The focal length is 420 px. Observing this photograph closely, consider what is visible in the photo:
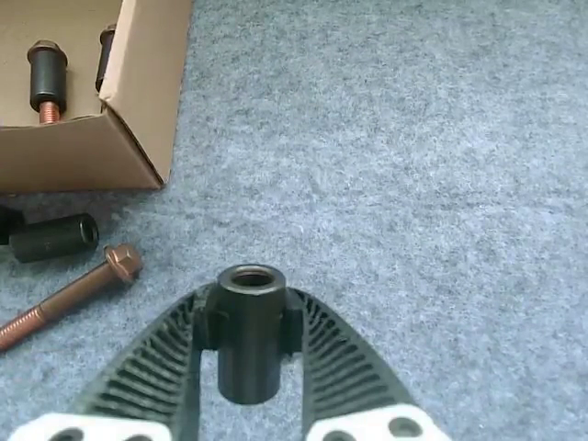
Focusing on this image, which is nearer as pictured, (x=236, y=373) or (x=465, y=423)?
(x=236, y=373)

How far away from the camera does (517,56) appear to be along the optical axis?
0.814ft

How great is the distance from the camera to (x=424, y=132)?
0.756ft

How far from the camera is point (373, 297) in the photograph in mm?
195

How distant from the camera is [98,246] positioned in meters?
0.216

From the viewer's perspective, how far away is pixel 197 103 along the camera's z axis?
0.254 metres

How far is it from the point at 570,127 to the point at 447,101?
64 millimetres

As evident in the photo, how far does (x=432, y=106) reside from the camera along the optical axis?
0.781 feet

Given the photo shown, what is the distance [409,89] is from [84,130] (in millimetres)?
175

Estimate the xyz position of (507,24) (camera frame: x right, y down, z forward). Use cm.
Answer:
(13.5, -11.5, 26.1)

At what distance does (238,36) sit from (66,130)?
0.152 m

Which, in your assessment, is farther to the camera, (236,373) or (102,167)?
(102,167)

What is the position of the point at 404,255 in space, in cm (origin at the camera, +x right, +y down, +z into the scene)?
(5.5, 2.2, 20.2)

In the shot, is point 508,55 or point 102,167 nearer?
point 102,167

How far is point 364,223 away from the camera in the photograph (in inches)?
8.33

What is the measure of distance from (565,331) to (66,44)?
1.055ft

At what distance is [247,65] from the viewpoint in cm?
26.6

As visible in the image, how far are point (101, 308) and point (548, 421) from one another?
20.0 cm

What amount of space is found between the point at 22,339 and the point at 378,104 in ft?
0.714

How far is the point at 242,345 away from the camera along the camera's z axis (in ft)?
0.350

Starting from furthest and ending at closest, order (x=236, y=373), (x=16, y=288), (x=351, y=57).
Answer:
(x=351, y=57), (x=16, y=288), (x=236, y=373)

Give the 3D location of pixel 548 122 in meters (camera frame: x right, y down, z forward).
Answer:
(0.139, -0.047, 0.226)

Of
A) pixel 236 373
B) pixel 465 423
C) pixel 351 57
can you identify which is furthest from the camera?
pixel 351 57
